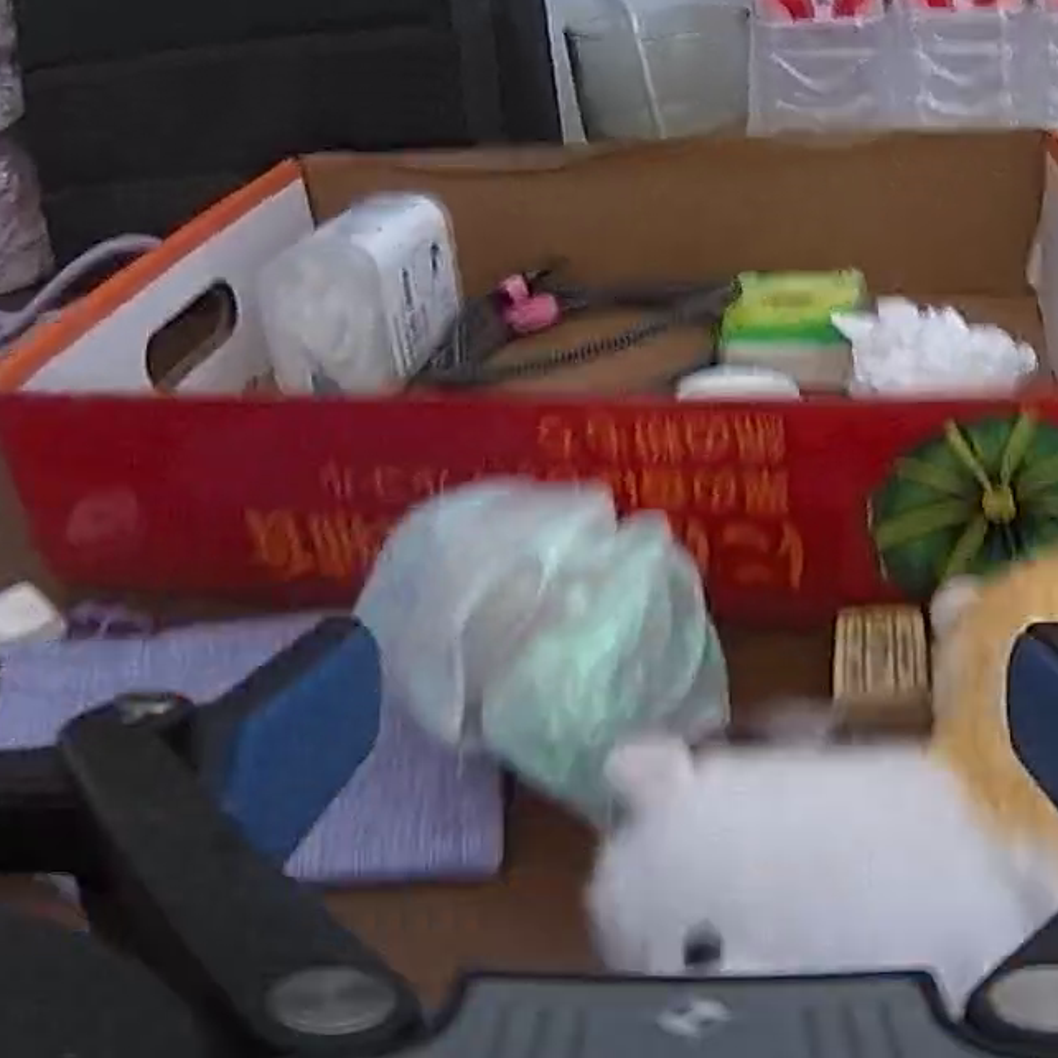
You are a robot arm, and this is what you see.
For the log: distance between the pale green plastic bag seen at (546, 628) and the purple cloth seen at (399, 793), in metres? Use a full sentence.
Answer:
The distance separating the pale green plastic bag seen at (546, 628) and the purple cloth seen at (399, 793) is roughly 0.060 m.
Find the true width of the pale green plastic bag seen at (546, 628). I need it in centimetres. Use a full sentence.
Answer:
A gripper closing on the pale green plastic bag seen at (546, 628) needs an opening of about 5.8 cm.
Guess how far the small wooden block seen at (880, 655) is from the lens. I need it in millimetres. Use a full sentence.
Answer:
The range from the camera to the small wooden block seen at (880, 655) is 285 mm.
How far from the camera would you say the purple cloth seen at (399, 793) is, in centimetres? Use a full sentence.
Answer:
The purple cloth seen at (399, 793) sits 26.0 cm from the camera.
